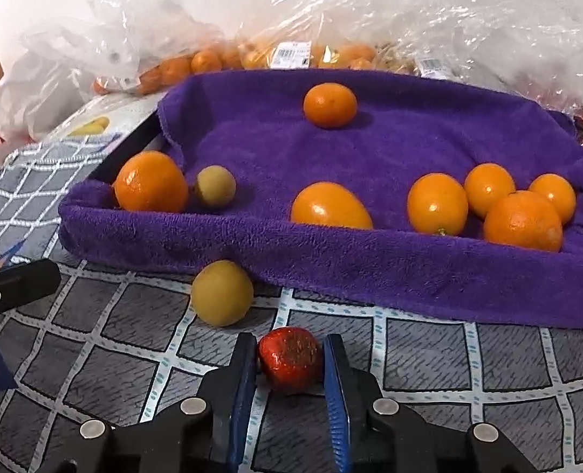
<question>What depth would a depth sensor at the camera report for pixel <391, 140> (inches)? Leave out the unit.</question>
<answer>9.1</answer>
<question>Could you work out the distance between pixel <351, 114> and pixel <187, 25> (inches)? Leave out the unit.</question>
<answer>10.1</answer>
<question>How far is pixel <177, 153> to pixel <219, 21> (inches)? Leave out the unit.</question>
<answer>12.6</answer>
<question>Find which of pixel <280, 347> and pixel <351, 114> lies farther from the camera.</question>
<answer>pixel <351, 114></answer>
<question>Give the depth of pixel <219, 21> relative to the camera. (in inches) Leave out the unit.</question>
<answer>16.2</answer>
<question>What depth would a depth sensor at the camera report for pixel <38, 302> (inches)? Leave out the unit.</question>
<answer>5.9</answer>
